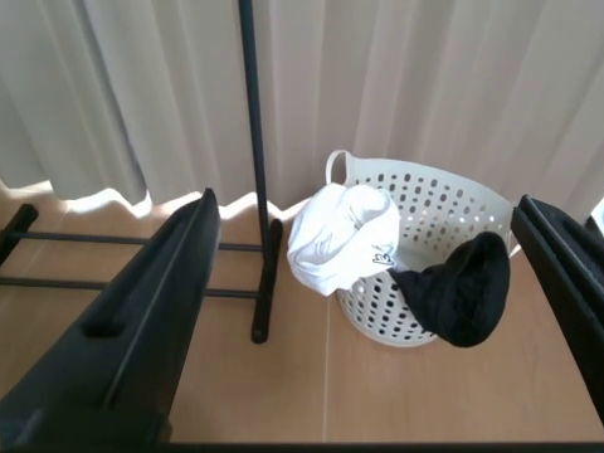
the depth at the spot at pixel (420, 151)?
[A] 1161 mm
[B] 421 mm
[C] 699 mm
[A] 1161 mm
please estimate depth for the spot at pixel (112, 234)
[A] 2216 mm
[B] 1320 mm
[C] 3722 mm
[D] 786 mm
[B] 1320 mm
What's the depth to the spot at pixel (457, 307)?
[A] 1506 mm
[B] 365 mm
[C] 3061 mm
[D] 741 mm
[D] 741 mm
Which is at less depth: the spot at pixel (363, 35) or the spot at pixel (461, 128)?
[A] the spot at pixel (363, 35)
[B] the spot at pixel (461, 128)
[A] the spot at pixel (363, 35)
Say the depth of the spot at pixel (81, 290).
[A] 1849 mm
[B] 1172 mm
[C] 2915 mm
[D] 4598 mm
[B] 1172 mm
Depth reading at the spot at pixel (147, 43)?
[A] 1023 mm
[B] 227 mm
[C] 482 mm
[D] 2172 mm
[A] 1023 mm
